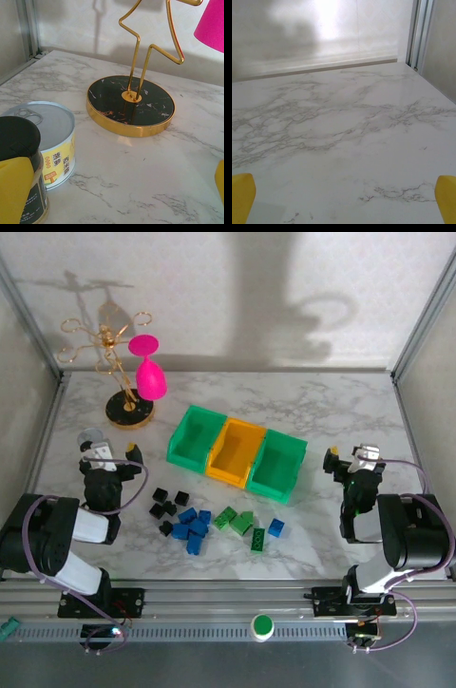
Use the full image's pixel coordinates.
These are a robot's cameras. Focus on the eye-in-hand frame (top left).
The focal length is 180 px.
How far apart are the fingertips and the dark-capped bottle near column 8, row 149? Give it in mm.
Roughly 67 millimeters.
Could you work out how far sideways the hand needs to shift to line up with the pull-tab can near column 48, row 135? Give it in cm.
My estimate is 7.1 centimeters to the left.
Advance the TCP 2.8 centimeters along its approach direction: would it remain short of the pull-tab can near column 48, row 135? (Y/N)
Y.
